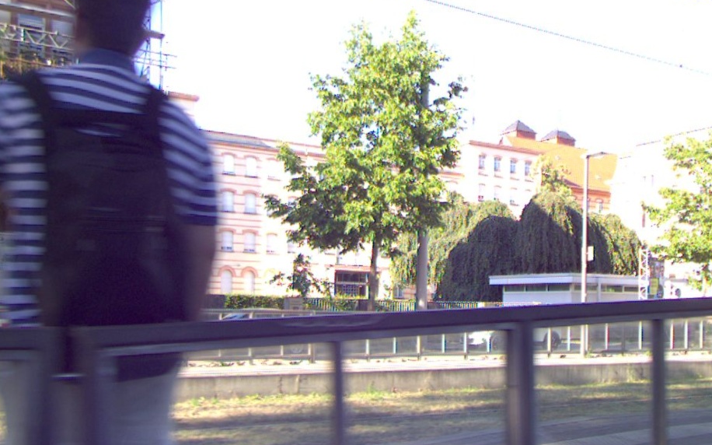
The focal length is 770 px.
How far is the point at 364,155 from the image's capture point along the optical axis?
25466 mm

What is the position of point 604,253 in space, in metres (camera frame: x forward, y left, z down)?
(49.85, -16.12, 2.02)

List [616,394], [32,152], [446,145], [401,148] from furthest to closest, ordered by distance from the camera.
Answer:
[446,145] > [401,148] > [616,394] > [32,152]

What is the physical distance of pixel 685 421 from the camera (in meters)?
5.15

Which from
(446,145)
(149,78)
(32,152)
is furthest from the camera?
(446,145)

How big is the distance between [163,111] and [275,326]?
1.83 feet

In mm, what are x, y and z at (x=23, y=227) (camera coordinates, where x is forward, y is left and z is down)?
(1747, 757, 14)

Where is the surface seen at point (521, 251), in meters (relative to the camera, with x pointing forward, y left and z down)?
(47.68, -10.32, 1.84)

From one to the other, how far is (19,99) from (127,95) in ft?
0.78

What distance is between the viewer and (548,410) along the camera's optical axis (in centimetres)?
949

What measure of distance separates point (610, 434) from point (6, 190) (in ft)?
13.1

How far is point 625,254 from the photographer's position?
5069 centimetres

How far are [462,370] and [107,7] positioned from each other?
11.7m

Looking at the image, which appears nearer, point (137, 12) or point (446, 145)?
point (137, 12)

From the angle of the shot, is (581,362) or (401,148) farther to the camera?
(401,148)

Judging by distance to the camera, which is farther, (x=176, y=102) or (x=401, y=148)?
(x=401, y=148)

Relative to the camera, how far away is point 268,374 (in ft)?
5.81

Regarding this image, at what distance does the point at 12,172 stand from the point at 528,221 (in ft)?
154

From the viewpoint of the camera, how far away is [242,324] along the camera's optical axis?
1.76 m

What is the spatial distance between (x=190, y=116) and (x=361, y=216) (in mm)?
22908

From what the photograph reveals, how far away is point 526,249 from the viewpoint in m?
47.1

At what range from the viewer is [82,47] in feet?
5.92

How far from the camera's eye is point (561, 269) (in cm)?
4252
